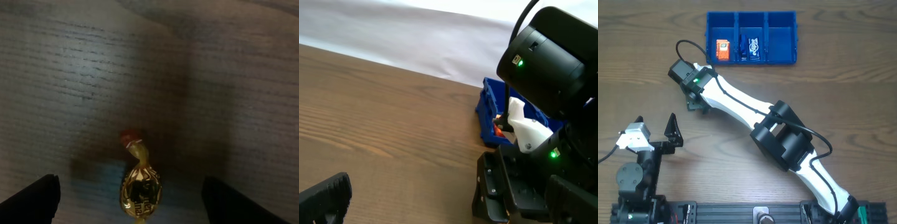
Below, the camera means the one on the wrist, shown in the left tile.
1. How far off is the gold candy located at column 139, row 186 from whoever took this picture? Measure in inches. Round it. Leave out the unit.
4
